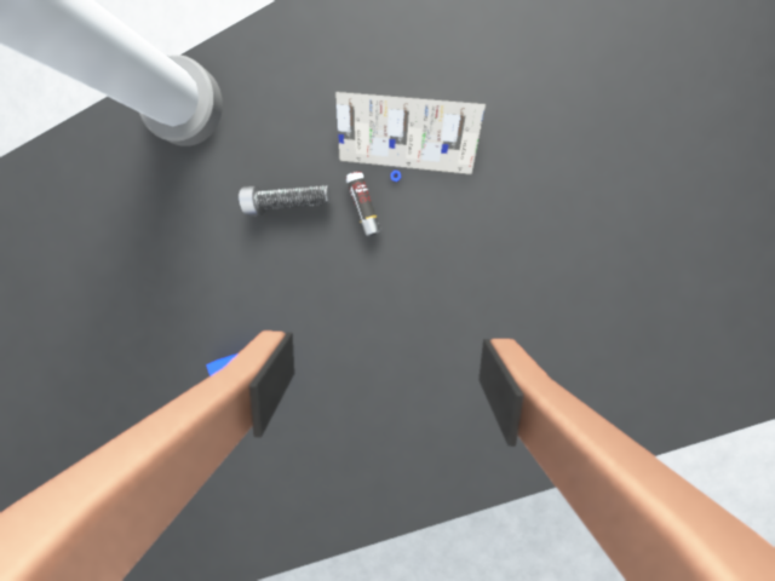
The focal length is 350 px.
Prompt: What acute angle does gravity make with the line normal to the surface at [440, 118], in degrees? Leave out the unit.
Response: 37

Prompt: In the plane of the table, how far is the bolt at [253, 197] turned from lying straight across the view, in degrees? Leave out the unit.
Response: 3

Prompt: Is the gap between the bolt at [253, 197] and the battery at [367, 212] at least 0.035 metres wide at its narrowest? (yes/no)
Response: no

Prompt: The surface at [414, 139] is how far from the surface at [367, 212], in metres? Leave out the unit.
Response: 0.087

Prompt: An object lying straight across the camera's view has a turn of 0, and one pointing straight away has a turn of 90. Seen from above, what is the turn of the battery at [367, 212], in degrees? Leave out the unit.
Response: 71

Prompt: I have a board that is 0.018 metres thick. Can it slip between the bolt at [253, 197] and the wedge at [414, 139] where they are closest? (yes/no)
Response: yes

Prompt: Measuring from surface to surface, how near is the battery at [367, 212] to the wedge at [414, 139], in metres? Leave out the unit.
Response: 0.014

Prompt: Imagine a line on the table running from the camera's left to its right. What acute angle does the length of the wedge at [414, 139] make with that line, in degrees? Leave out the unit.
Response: 7

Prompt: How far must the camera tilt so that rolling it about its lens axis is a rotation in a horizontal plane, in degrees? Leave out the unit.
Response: 8

